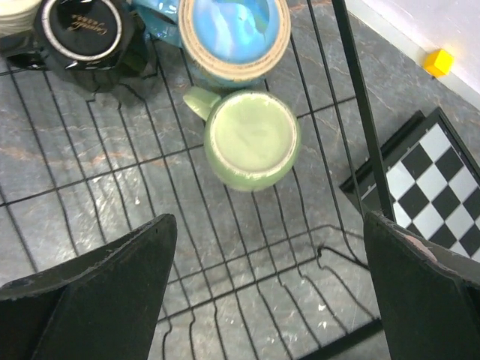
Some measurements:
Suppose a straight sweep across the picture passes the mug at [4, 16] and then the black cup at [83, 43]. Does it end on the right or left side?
Right.
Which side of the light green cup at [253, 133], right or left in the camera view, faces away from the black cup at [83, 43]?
Right.
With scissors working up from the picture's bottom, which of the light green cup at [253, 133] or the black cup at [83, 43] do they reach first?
The light green cup.
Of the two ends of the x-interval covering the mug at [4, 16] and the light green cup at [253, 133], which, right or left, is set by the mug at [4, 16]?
Left.
